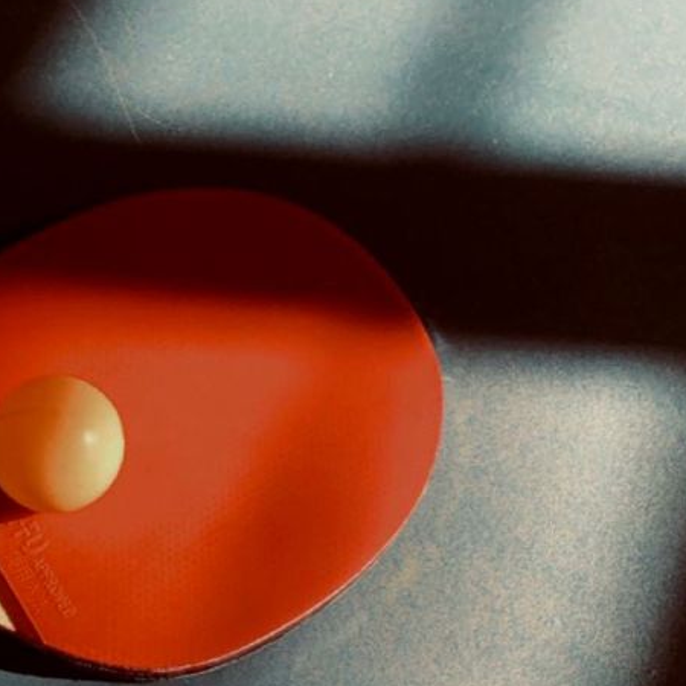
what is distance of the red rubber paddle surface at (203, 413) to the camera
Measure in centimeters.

I'd estimate 64.3 cm.

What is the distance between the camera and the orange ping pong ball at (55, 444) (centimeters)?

Close to 60.2 cm.

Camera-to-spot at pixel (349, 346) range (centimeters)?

I'd estimate 65.1 cm.

